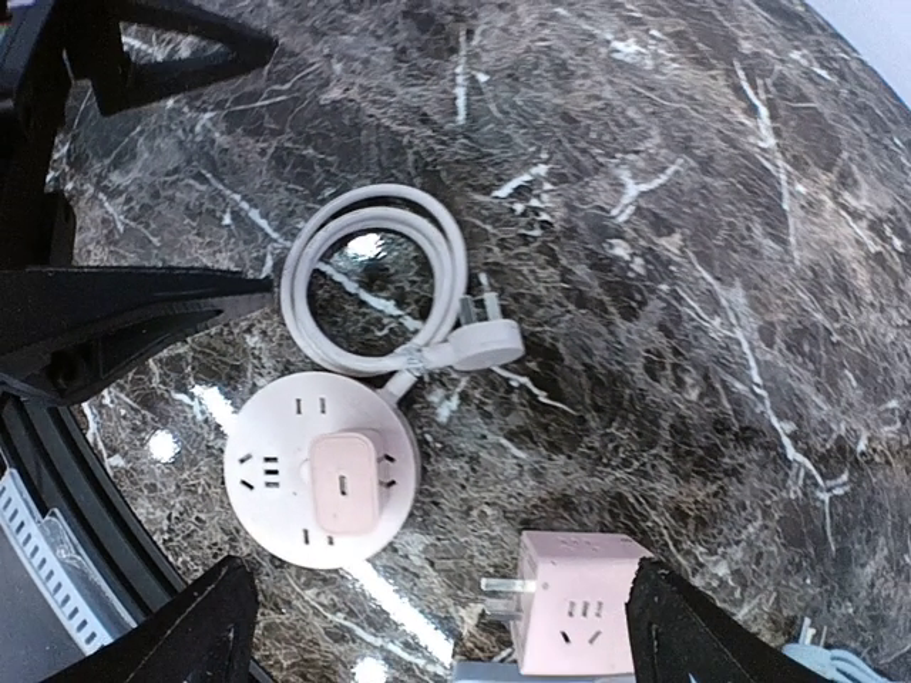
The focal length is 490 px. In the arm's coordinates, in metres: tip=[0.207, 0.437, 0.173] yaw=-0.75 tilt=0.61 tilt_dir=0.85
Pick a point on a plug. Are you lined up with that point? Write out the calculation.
Plug: at (564, 608)
Spot straight below the gripper: (450, 489)
Gap right in the image ≈ 0.051 m
Gap up in the image ≈ -0.047 m
Image right, in the arm's axes = (cos(yaw), sin(yaw)) = (cos(-0.75), sin(-0.75)) = (0.732, -0.682)
Image up, in the arm's axes = (-sin(yaw), cos(yaw)) = (0.682, 0.732)
Move = gap right * image right + gap up * image up = 0.051 * (0.732, -0.682) + (-0.047) * (0.682, 0.732) = (0.005, -0.069) m
Target = tip + move = (0.207, 0.437) + (0.005, -0.069) = (0.212, 0.368) m
Length of the move = sqrt(0.005^2 + (-0.069)^2) = 0.069 m
Lined up (within 0.02 m)? 0.069 >= 0.02, so no
